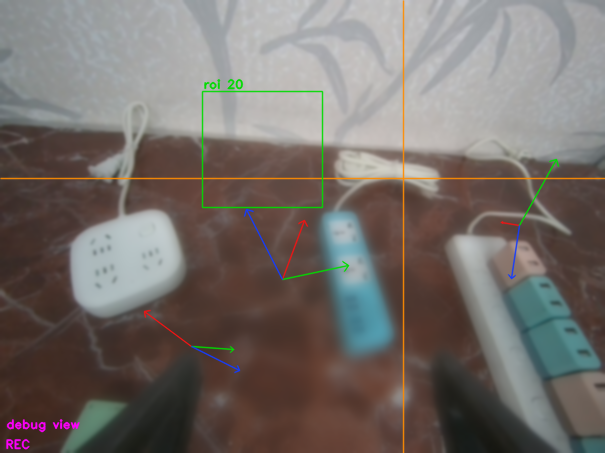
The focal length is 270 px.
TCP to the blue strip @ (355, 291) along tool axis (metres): 0.167
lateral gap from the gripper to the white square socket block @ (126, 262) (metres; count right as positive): -0.195
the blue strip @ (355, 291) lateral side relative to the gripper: right
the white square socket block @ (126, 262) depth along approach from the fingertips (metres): 0.169
